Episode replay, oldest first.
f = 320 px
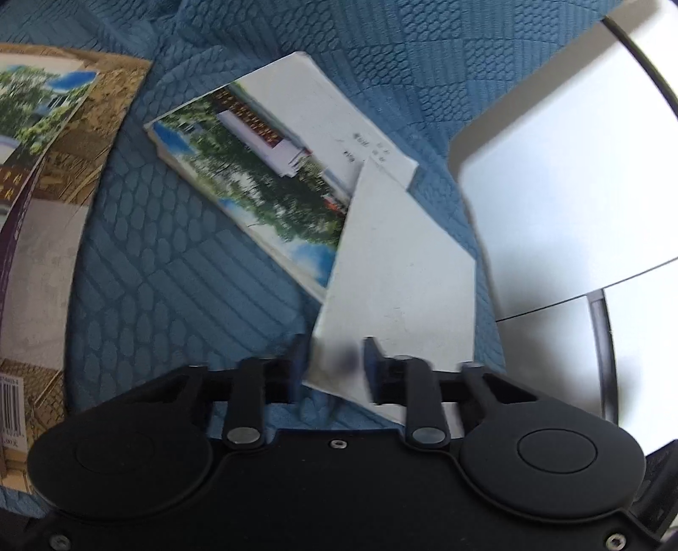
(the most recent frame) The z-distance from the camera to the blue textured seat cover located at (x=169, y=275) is 5.4 inches.
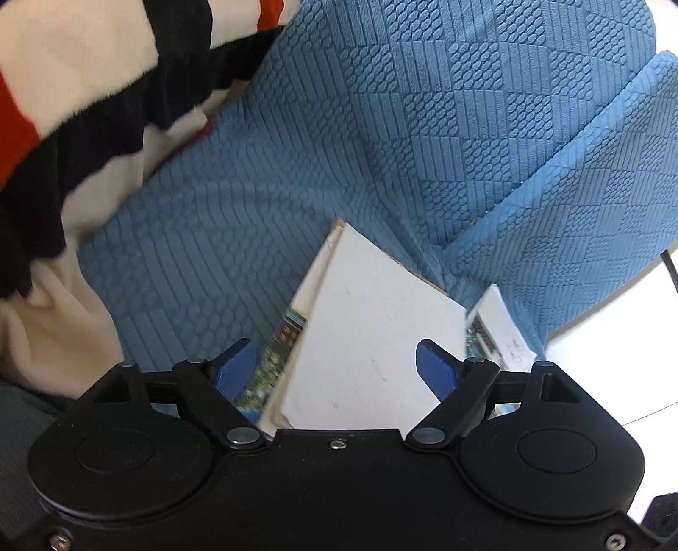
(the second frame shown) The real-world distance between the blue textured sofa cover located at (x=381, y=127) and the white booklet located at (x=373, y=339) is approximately 10.1 inches.
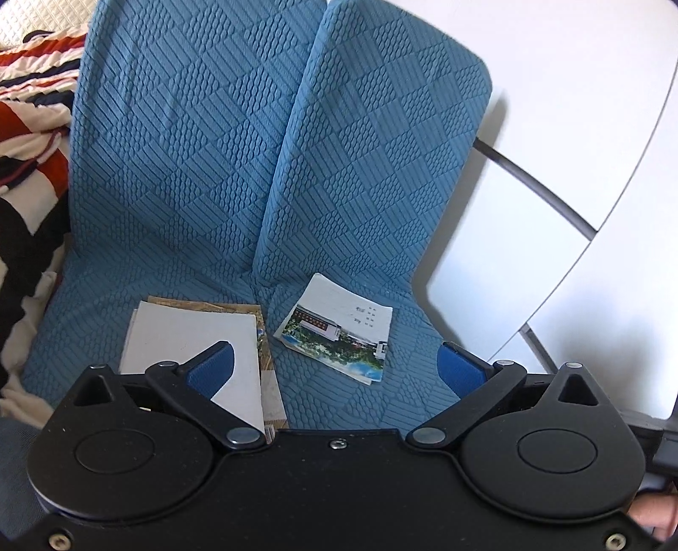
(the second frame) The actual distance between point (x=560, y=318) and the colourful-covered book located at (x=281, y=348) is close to 23.1 inches.
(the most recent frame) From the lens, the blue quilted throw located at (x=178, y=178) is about 17.4 inches away.
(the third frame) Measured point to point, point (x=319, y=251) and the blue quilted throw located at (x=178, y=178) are 11.2 inches apart.
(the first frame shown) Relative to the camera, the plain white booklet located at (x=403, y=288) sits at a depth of 9.0 inches.
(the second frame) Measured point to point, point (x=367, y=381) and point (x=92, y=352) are 7.4 inches apart.
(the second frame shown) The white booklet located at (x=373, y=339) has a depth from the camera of 9.8 inches.
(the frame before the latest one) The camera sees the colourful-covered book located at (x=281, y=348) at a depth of 7.9 inches.
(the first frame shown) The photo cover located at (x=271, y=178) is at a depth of 7.6 inches.
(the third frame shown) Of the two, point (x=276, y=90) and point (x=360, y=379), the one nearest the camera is point (x=276, y=90).
